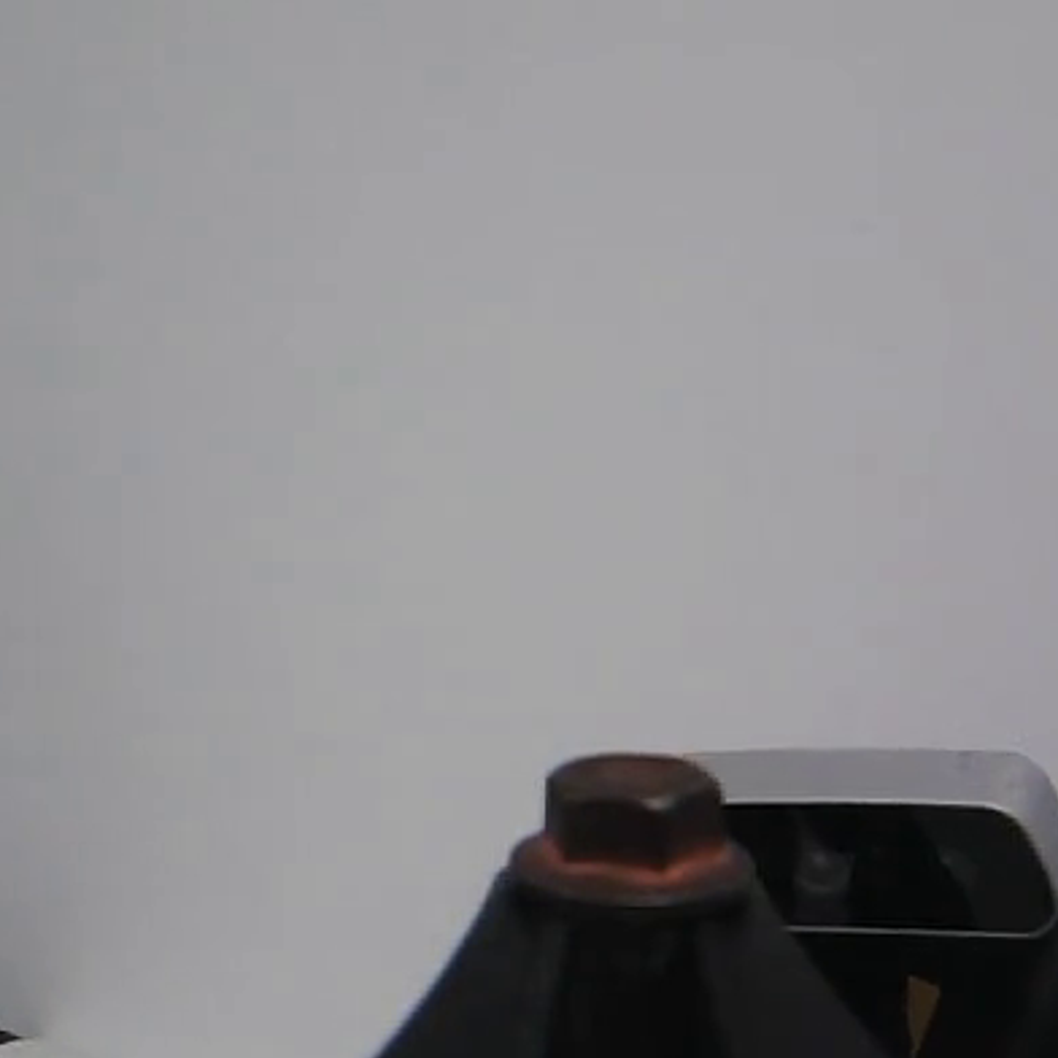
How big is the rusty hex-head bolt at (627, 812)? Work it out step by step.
Real size ≈ 1.4 cm
Edges: (546, 812), (721, 812)
Apparent size = 721 - 546 = 175 px
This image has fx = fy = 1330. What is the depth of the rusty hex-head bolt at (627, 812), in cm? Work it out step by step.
Depth = focal length * real size / apparent size = 1330 * 1.4 / 175 = 10.6 cm
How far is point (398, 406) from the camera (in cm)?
70.4
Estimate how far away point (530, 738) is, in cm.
71.9
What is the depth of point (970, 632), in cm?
63.9
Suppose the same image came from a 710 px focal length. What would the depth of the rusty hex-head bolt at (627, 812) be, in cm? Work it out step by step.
Depth = focal length * real size / apparent size = 710 * 1.4 / 175 = 5.7 cm
